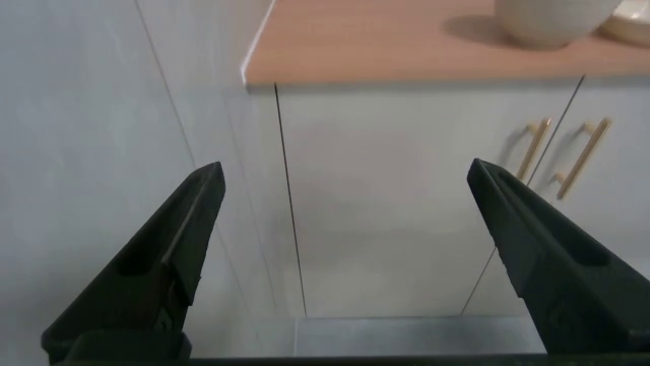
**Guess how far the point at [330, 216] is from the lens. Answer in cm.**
56 centimeters.

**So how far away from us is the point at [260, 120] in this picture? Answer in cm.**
42 centimeters.

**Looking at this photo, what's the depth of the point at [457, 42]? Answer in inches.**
17 inches.

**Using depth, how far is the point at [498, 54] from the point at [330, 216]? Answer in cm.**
34 centimeters.

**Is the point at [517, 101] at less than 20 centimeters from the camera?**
No.

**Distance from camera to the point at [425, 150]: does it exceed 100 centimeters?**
No.

